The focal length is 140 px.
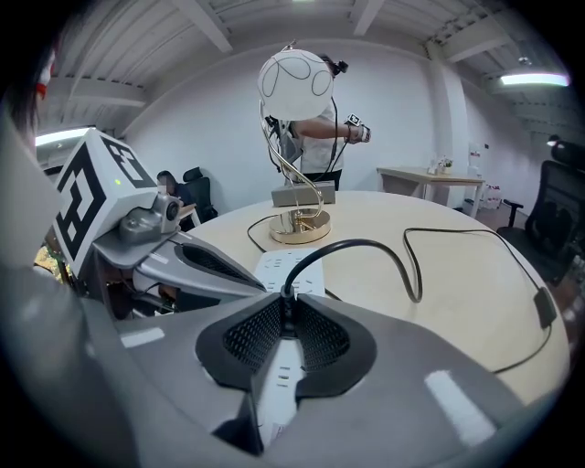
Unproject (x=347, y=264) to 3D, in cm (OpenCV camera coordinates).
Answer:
(8.5, 5.2, 20.0)

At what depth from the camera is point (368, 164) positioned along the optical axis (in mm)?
1556

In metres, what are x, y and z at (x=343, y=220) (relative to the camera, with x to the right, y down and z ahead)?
(0.129, -0.025, 0.340)

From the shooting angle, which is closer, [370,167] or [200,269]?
[200,269]

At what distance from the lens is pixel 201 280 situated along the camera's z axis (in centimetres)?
8.1

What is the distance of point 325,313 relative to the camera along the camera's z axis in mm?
74

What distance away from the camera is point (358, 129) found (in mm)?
592

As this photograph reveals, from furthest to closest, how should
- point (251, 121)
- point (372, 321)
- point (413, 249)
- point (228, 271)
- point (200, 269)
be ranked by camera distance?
point (251, 121) → point (413, 249) → point (228, 271) → point (200, 269) → point (372, 321)

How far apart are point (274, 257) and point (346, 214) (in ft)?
0.860

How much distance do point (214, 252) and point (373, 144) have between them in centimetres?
202.9

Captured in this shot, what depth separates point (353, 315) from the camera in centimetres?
7.0

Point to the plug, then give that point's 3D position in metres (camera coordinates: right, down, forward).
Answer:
(289, 295), at (-0.002, 0.051, 0.103)

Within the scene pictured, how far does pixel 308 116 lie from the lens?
0.200 metres

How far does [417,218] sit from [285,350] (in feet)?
1.280

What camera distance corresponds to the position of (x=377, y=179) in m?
1.621

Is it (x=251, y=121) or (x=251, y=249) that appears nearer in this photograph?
(x=251, y=249)

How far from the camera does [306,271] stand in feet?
0.531

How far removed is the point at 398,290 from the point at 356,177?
1.830m
